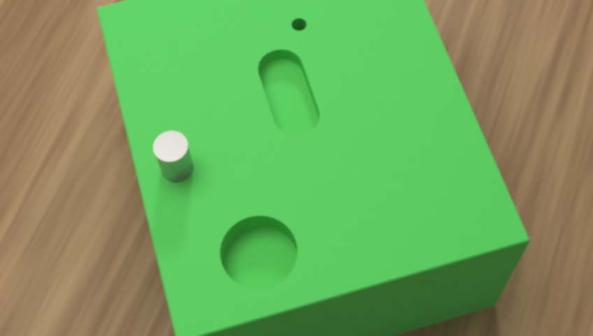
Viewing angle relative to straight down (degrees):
27 deg
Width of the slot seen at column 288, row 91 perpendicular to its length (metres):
0.02 meters
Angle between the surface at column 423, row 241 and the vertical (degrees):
90 deg
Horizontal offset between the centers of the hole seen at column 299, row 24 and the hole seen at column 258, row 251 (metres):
0.10 meters
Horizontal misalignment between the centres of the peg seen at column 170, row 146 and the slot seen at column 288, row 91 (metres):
0.05 meters
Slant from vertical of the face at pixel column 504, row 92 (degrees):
90 deg
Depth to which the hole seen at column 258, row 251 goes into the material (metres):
0.01 meters
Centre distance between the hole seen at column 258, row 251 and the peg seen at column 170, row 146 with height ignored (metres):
0.05 meters
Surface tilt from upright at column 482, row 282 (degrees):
0 deg
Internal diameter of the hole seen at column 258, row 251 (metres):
0.03 meters
